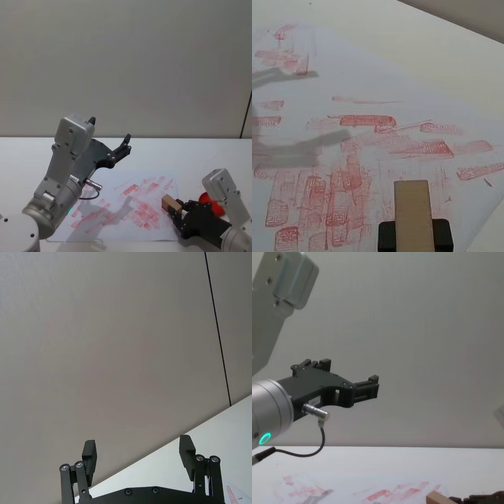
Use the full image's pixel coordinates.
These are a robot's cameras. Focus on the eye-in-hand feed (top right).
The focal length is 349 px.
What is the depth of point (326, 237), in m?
0.196
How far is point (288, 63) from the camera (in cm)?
31.9
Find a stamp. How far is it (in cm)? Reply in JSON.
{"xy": [414, 224], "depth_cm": 16.0}
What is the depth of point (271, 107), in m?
0.273
